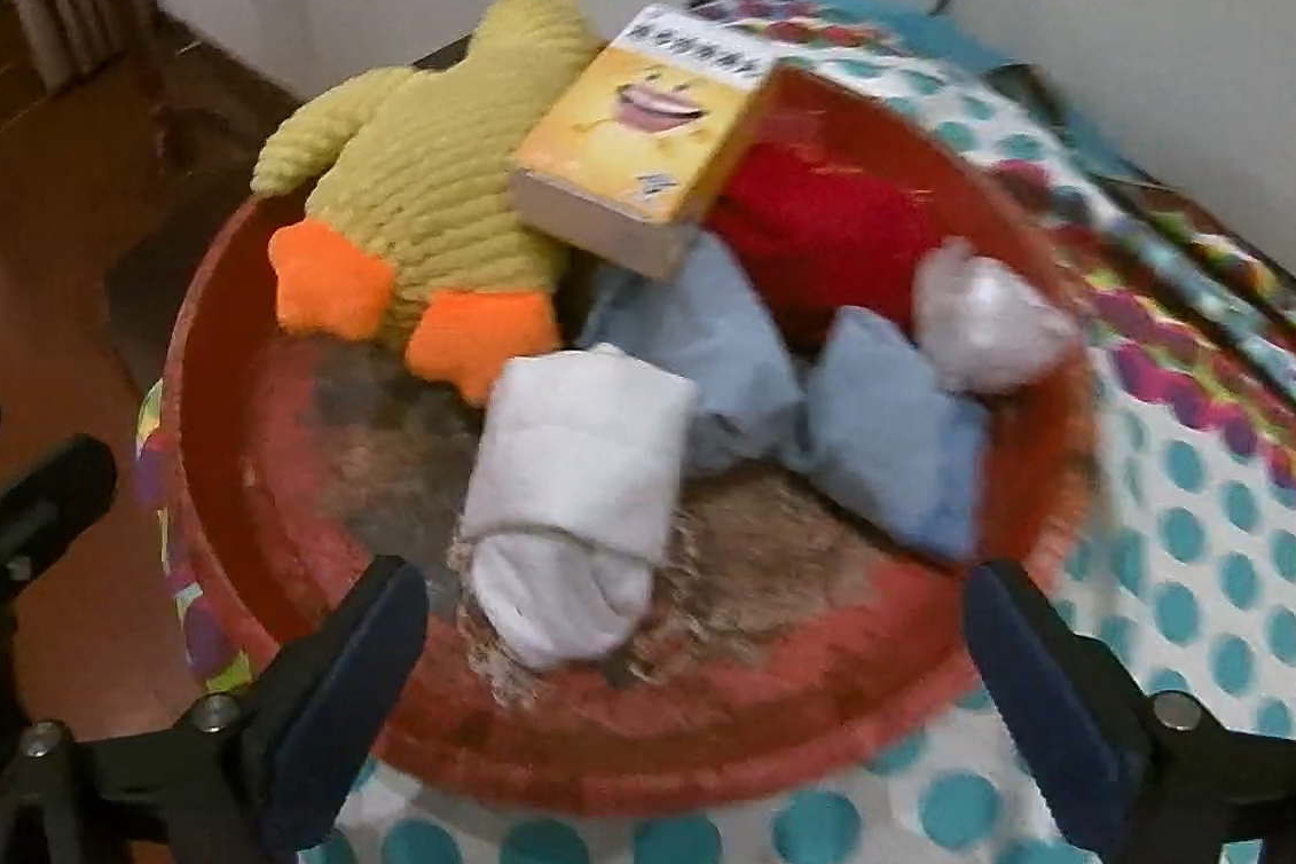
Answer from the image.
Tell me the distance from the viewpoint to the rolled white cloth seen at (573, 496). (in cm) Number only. 16.5
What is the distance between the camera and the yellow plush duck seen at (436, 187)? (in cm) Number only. 20.3
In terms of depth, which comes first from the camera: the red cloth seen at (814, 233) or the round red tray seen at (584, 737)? round red tray
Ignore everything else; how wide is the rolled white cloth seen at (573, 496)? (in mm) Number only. 56
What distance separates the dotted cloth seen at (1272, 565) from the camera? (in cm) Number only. 21.4
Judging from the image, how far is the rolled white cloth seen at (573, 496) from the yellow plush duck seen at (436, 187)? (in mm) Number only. 108
